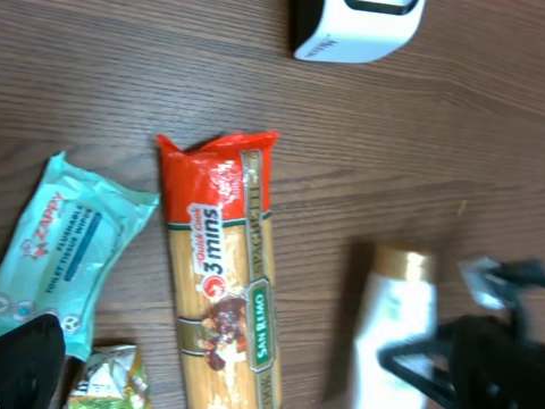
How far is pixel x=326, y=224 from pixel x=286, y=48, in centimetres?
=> 16.1 centimetres
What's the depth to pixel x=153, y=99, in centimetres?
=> 27.2 centimetres
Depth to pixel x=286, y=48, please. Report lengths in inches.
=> 12.4 inches
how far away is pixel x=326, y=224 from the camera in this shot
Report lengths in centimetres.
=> 35.5 centimetres
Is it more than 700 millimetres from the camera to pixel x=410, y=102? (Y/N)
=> N
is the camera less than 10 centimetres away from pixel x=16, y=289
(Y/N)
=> N
